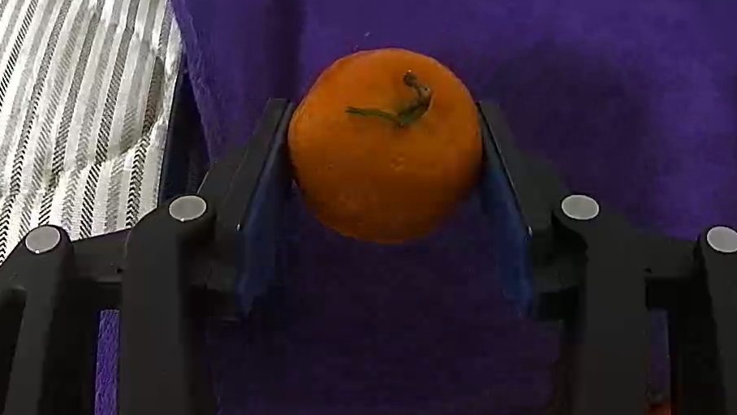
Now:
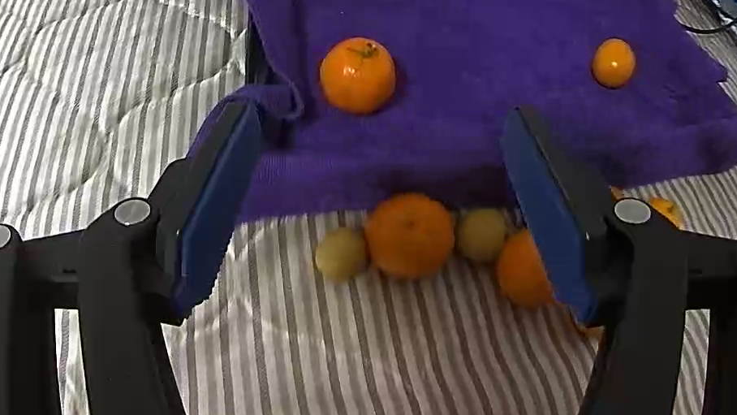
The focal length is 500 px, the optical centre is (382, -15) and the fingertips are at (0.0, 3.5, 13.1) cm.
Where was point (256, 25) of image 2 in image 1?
[188, 54]
